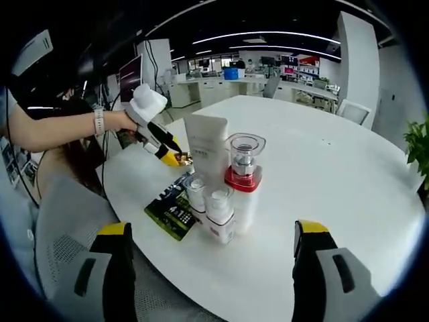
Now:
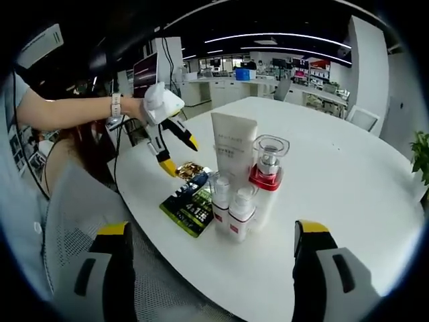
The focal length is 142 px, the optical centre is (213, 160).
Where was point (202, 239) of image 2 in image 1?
[185, 242]
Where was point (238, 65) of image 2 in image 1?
[227, 64]
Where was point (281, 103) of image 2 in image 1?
[269, 100]
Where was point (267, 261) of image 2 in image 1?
[253, 263]
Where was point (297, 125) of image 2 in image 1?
[285, 122]
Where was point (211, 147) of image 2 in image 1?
hidden
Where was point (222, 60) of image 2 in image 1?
[211, 60]
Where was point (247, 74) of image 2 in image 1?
[236, 73]
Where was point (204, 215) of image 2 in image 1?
[187, 217]
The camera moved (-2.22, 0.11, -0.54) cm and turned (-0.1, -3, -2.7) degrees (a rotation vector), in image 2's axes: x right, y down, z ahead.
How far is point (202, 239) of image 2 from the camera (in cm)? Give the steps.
In image 1: (185, 242)
Lens distortion: too large to triangulate
Estimated depth ≈ 21.3 cm
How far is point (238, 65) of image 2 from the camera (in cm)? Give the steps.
In image 1: (227, 64)
Lens distortion: too large to triangulate
Estimated depth ≈ 447.0 cm
